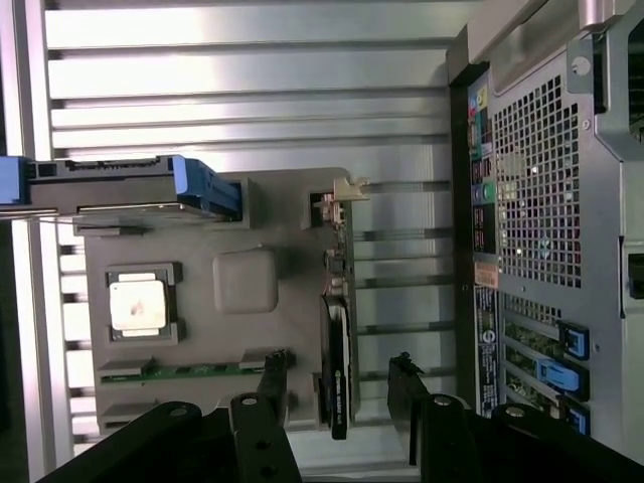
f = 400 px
(1) will need to grip the square silver processor chip located at [137, 301], how wide is it
(in cm) Number only.
Solution: 4.4
(2) Camera-to-square silver processor chip located at [137, 301] range (cm)? Number only.
Solution: 30.5
